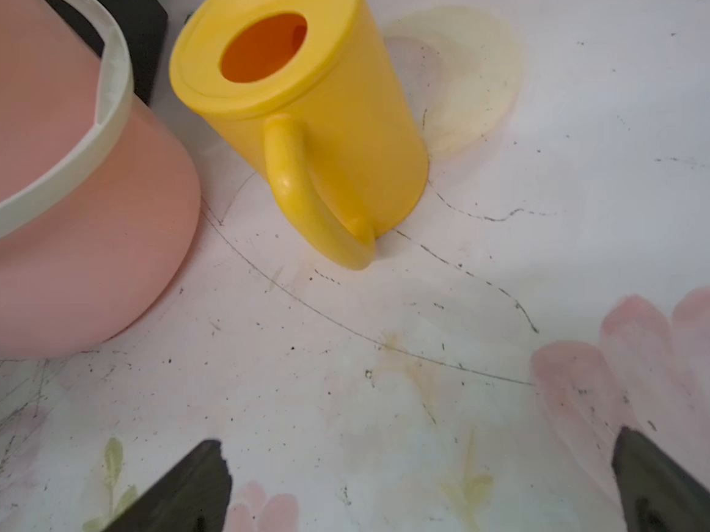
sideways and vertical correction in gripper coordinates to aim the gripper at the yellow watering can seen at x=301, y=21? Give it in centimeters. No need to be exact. 5 centimeters left, 8 centimeters up.
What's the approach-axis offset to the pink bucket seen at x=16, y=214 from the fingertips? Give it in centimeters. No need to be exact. ~9 centimeters.
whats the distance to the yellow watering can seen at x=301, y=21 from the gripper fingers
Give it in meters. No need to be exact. ~0.17 meters.
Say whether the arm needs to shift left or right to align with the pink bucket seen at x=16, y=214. Left.
